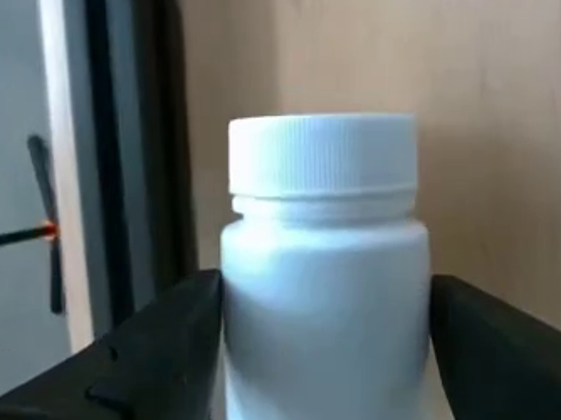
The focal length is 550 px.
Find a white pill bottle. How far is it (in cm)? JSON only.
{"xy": [328, 288], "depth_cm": 8.8}
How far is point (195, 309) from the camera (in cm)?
8.7
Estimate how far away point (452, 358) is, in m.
0.095
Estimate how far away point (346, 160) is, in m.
0.088
